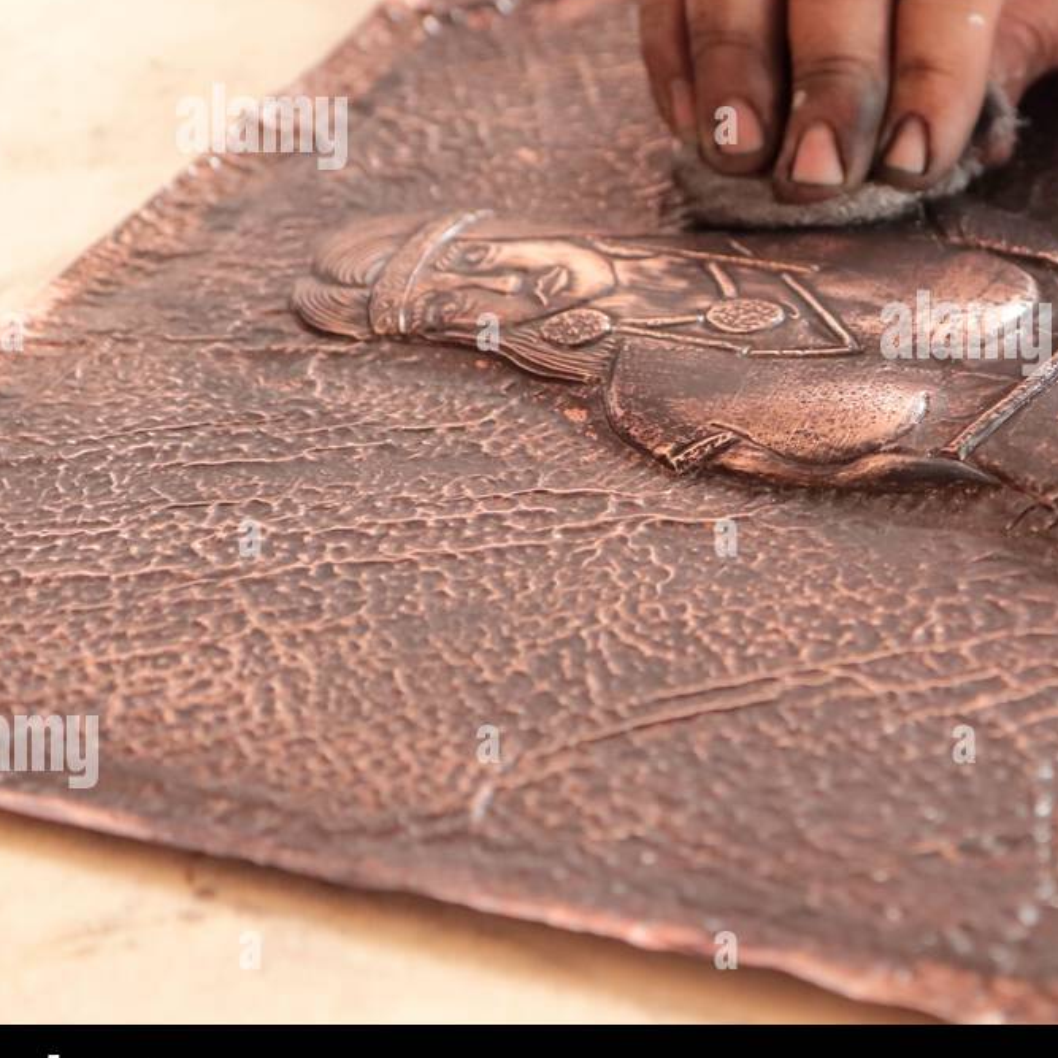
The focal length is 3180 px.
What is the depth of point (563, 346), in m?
0.69
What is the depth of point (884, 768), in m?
0.60
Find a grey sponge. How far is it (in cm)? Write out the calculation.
Position in the image: (843, 207)
Edges: (690, 216), (1012, 141)
Apparent size = √((1012 - 690)² + (216 - 141)²) = 331 px
Real size ≈ 7.5 cm
Depth = focal length · real size / apparent size = 3180 · 7.5 / 331 = 72.1 cm
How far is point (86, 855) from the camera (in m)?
0.62
